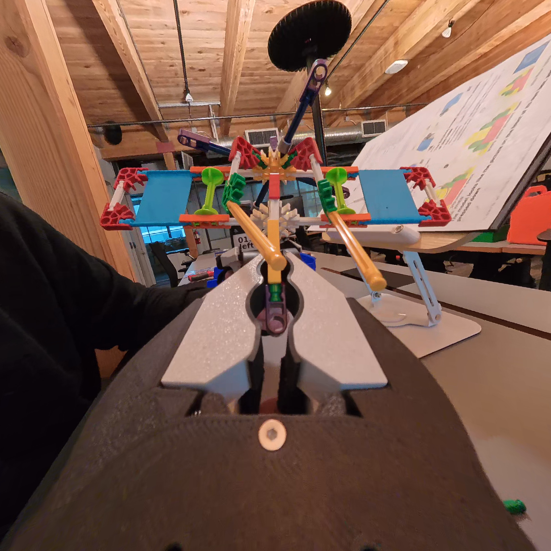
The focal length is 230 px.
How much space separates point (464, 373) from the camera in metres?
0.275

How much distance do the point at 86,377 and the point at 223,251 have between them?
80.18 inches

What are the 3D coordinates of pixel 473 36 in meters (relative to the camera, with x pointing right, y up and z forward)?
(3.004, 3.621, 3.500)

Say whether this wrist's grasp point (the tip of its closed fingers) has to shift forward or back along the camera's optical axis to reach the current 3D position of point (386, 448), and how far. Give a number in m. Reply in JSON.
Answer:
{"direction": "back", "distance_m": 0.105}

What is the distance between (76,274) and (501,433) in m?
0.547

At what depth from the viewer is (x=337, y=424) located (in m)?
0.051

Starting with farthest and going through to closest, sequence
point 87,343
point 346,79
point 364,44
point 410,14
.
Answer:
point 346,79
point 364,44
point 410,14
point 87,343

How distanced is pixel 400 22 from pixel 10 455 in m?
5.176

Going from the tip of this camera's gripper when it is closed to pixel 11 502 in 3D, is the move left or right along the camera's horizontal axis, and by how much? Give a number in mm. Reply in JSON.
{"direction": "left", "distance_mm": 235}

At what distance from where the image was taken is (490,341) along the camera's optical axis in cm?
32.3

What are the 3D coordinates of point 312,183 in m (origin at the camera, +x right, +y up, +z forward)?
(0.038, 0.092, 0.232)

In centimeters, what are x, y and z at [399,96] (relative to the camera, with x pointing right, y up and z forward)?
(259.5, 373.2, 482.2)

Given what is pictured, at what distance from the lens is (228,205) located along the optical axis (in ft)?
0.501

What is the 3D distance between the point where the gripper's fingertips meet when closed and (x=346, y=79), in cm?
571.7

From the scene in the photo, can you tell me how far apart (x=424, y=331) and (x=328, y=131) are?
18.575 ft

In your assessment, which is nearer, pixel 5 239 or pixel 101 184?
pixel 5 239

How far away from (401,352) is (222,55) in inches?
177.86

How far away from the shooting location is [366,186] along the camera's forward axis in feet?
0.618

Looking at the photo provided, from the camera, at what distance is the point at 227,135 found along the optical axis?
16.322 ft

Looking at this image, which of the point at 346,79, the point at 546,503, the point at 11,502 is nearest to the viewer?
the point at 546,503

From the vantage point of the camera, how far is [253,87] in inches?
160.65

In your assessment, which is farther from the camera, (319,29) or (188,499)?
(319,29)

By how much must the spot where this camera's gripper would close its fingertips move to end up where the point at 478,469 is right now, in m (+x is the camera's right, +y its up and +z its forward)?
(0.042, -0.055, -0.104)

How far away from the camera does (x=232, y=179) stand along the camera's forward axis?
6.06 inches

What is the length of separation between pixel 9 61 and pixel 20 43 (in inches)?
2.19

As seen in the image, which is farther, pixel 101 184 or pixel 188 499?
pixel 101 184

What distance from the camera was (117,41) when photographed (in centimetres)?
232.1
